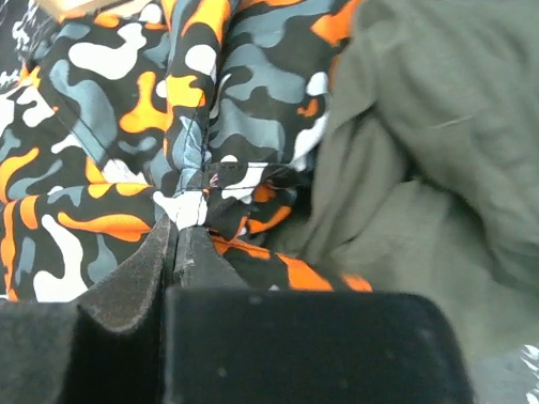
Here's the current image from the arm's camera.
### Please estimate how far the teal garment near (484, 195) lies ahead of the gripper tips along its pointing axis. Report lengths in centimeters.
5.3

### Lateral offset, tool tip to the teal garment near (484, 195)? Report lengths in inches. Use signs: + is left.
-5.8

